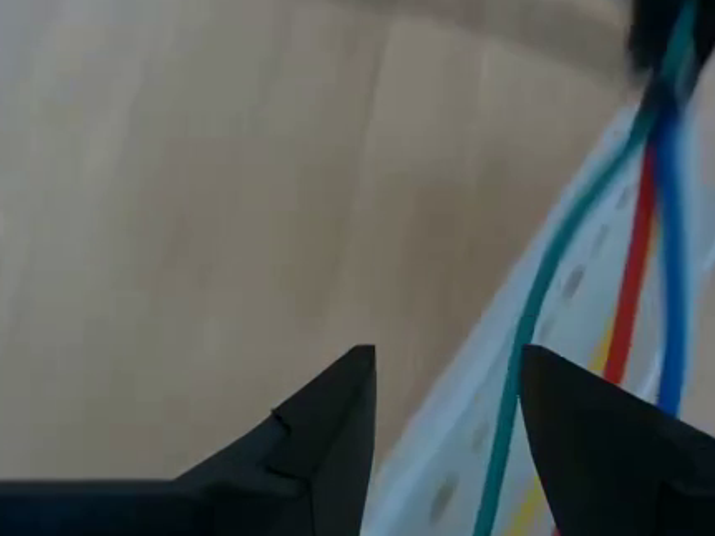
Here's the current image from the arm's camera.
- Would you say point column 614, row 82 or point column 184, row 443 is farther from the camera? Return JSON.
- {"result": "point column 614, row 82"}
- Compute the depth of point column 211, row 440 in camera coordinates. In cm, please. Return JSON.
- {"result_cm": 18.2}
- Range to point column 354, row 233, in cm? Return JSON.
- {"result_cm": 20.8}
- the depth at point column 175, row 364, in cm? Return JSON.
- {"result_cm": 18.7}
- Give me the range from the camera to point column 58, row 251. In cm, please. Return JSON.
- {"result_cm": 19.3}
